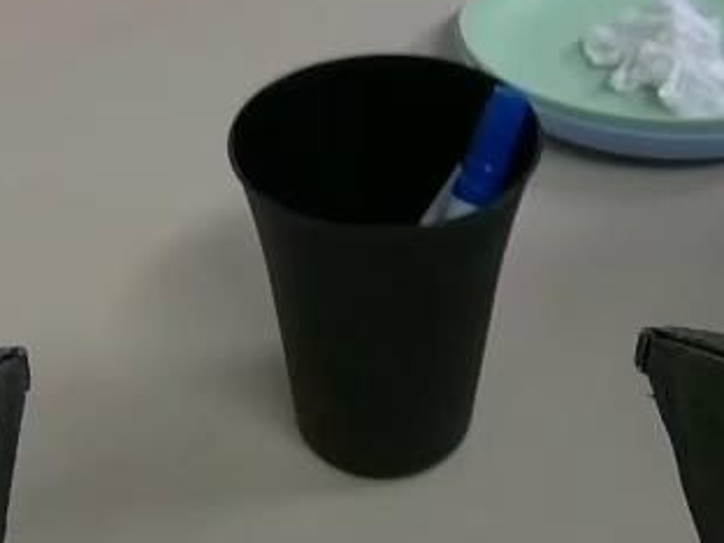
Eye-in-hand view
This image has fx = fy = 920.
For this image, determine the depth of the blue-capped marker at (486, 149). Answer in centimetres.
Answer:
Approx. 25.2 cm
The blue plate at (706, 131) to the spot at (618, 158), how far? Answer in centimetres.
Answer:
Approx. 4.2 cm
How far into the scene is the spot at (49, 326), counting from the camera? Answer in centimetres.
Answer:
Approx. 35.1 cm
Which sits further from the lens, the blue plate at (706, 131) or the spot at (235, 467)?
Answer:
The blue plate at (706, 131)
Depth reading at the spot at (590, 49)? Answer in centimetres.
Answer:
Approx. 47.9 cm
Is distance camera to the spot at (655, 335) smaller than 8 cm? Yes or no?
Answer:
No
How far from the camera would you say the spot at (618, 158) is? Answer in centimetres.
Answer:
Approx. 43.6 cm
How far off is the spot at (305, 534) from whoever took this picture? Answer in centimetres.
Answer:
Approx. 28.8 cm
